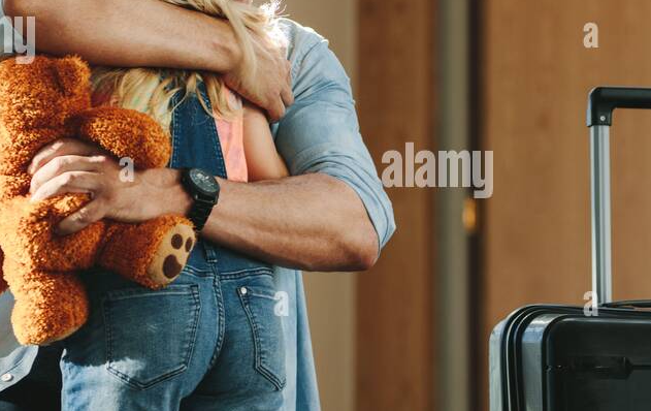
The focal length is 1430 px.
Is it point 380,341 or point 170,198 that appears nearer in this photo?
point 170,198

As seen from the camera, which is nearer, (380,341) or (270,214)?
(270,214)

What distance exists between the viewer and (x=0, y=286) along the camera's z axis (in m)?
1.93

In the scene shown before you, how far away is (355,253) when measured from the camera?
2063 mm

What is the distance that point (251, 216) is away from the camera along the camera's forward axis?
192 centimetres

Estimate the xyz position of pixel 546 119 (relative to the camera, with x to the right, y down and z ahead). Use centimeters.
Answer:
(53, -21, 344)

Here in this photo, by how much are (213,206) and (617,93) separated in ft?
1.79

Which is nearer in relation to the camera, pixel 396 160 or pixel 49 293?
pixel 49 293

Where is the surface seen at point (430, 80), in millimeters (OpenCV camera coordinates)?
(248, -295, 3369)

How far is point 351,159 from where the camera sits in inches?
81.1

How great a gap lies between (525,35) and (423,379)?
2.81ft

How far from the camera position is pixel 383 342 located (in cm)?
335

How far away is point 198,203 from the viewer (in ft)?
6.16

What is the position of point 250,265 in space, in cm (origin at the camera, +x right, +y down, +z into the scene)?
(-10, 8, 192)

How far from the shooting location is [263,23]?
81.3 inches

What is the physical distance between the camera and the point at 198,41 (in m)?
1.95

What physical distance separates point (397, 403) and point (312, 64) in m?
1.41

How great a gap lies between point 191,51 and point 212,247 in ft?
0.87

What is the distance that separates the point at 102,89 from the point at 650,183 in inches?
80.8

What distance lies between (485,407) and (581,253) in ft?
1.50

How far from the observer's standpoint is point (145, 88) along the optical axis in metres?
1.90
